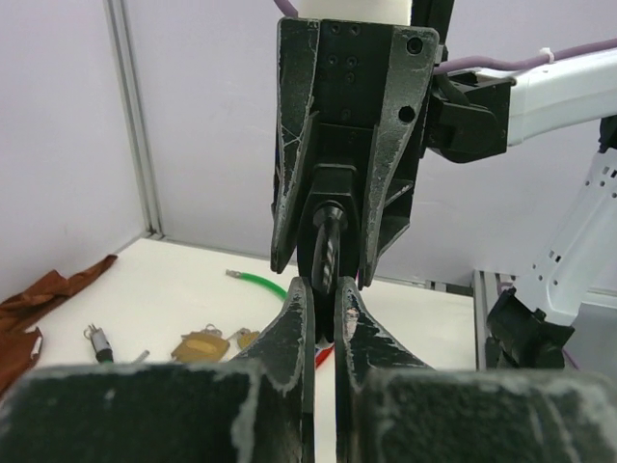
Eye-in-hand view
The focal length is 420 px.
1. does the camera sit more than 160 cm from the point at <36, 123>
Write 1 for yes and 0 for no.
0
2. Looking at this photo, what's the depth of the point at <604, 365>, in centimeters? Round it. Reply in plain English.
It's 59 cm away.
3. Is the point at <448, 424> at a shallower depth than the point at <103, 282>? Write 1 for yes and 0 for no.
1
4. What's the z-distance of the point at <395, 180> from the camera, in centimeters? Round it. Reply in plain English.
21 cm or so.
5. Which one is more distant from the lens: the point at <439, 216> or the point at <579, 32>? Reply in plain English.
the point at <439, 216>
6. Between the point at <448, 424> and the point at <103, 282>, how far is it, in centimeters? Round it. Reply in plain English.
84 cm or so.
